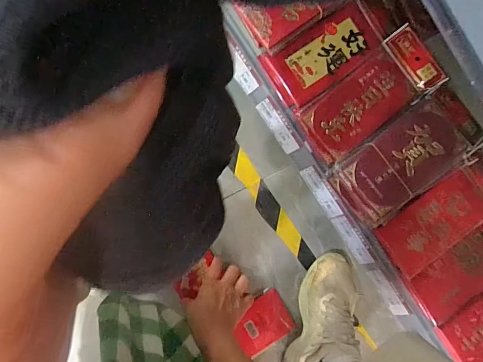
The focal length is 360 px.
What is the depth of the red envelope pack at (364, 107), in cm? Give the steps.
Endpoints: (310, 144), (403, 73)
Actual size ≈ 17.3 cm
Size in pixels = √((403 - 310)² + (144 - 73)²) = 117 px
Distance from the camera = focal length · actual size / size in pixels = 360 · 17.3 / 117 = 53.2 cm
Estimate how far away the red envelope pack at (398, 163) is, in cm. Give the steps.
Endpoints: (347, 206), (452, 122)
Actual size ≈ 19.5 cm
Size in pixels = √((452 - 347)² + (206 - 122)²) = 134 px
Distance from the camera = focal length · actual size / size in pixels = 360 · 19.5 / 134 = 52.4 cm
